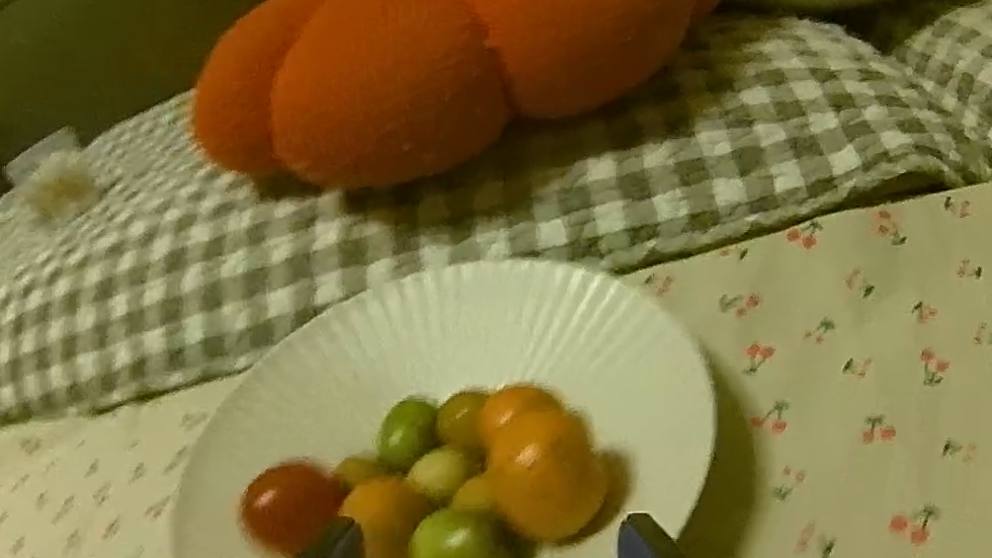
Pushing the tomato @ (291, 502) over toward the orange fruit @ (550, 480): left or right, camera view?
right
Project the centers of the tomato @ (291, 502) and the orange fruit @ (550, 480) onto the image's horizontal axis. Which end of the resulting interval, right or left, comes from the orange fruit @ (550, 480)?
right
